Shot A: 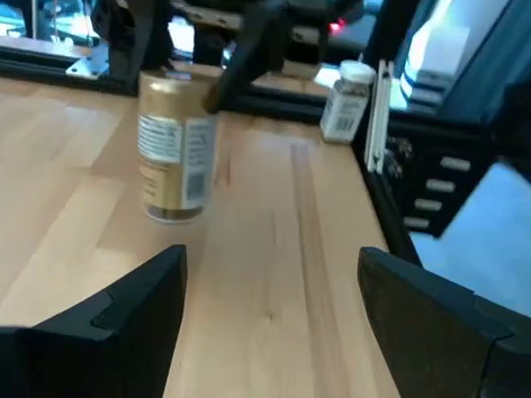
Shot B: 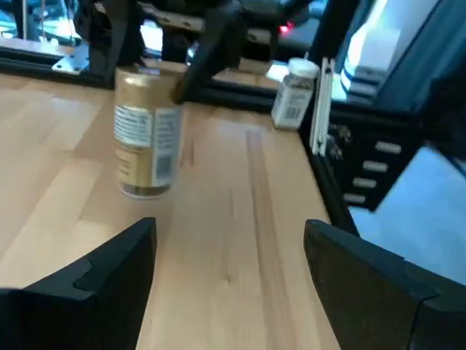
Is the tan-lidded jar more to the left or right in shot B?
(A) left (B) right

(A)

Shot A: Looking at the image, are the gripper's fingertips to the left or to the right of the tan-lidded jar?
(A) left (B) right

(B)

